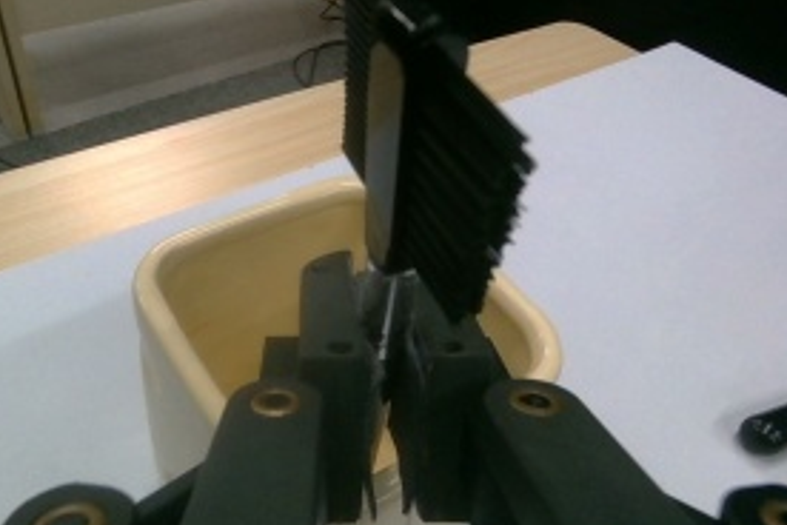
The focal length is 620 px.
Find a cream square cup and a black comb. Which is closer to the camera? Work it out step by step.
Cream square cup: pixel (215, 278), depth ≈ 16.4 cm
Black comb: pixel (434, 144), depth ≈ 6.9 cm
Comparison: 6.9 < 16.4
Closer to the camera: black comb
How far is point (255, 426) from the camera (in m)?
0.068
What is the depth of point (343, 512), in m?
0.083
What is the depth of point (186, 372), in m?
0.124
